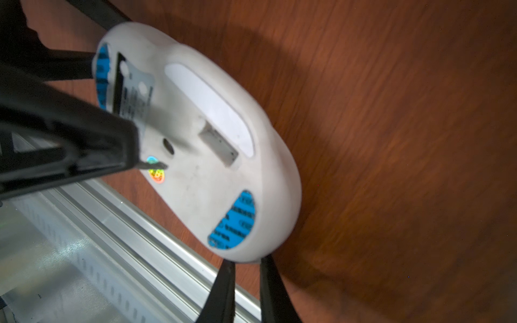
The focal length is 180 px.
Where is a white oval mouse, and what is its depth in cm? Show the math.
Position in the image: (229, 185)
Endpoints: (109, 31), (285, 240)
Span in pixels = √((285 − 109)² + (240 − 31)²) = 273 px
True span ≈ 11.1 cm
Depth = focal length × true span / span in pixels = 180 × 11.1 / 273 = 7.3 cm
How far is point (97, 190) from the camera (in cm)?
15.7
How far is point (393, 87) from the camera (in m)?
0.065
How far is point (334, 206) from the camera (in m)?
0.082
